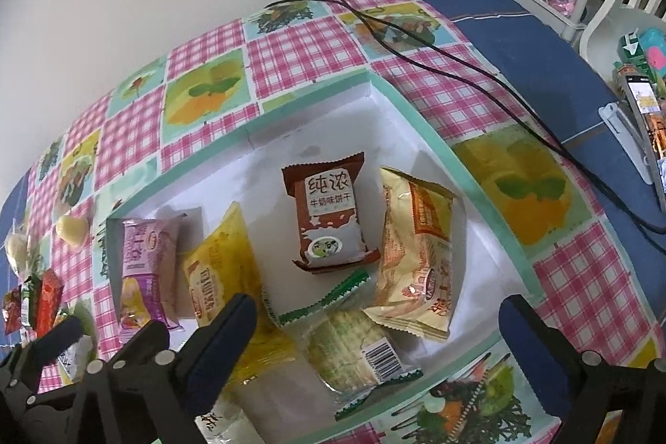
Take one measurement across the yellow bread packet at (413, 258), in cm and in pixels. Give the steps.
Physical span: about 9.0 cm
Opposite edges: (405, 331), (422, 180)
Span in pixels = sqrt((422 - 405)^2 + (331 - 180)^2) = 152 px
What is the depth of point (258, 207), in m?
0.22
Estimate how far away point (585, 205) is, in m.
0.22
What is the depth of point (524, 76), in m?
0.28
